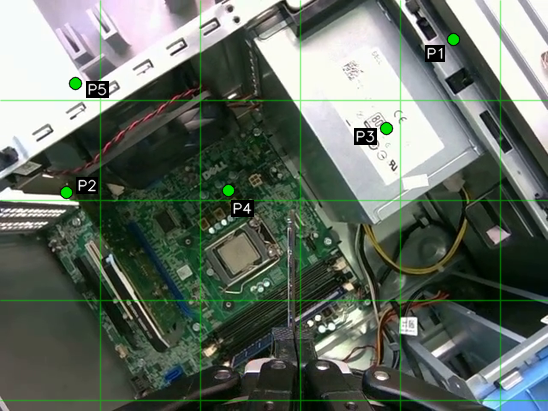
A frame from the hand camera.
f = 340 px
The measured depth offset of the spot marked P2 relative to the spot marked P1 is 81 mm.
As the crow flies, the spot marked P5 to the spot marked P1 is 354 mm.
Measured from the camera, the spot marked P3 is 203 mm away.
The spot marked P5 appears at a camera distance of 356 mm.
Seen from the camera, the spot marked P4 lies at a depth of 344 mm.
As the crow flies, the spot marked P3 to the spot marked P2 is 248 mm.
